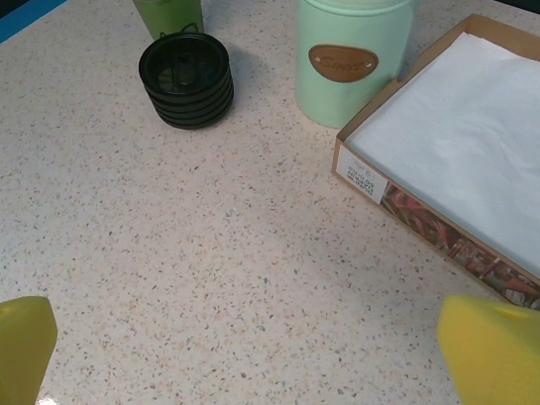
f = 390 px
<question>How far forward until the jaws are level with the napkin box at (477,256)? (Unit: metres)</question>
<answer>0.157 m</answer>
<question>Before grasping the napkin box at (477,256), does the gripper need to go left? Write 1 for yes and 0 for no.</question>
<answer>0</answer>
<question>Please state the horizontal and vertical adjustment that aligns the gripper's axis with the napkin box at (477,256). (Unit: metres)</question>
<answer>right: 0.172 m; down: 0.108 m</answer>
